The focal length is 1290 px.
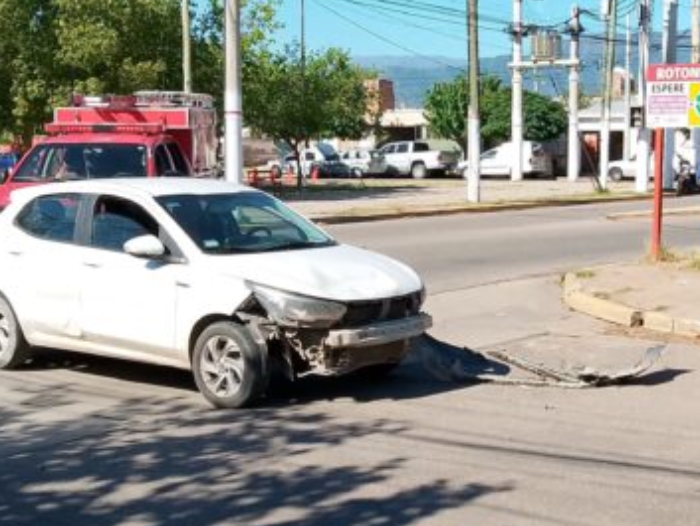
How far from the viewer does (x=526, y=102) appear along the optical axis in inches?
2486

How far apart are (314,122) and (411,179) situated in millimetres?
9677

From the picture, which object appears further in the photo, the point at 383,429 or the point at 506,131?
the point at 506,131

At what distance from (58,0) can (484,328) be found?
22.9m

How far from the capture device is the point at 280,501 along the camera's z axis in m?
6.24

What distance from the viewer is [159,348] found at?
8784 millimetres

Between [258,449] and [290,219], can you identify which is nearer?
[258,449]

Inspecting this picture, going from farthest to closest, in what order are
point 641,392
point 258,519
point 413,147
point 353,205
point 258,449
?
point 413,147 → point 353,205 → point 641,392 → point 258,449 → point 258,519

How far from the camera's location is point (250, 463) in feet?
22.9

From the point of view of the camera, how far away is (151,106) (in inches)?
955

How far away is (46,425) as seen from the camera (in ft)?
26.4

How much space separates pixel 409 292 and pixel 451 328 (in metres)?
3.38

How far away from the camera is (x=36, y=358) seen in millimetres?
10327

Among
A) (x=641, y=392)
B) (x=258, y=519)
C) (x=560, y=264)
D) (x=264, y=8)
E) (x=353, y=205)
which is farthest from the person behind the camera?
(x=264, y=8)

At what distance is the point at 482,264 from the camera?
17394mm

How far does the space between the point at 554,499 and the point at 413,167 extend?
5201 cm

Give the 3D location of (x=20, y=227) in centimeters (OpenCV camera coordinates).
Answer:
(-245, -27, 989)

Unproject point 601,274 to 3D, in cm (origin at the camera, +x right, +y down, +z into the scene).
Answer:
(303, 14, 1532)

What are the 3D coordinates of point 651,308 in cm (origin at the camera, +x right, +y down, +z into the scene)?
(287, 44, 1213)

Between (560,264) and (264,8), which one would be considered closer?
(560,264)

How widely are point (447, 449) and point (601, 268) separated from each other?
9.32m

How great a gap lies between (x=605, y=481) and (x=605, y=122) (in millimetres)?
38555

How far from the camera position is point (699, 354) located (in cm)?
1046
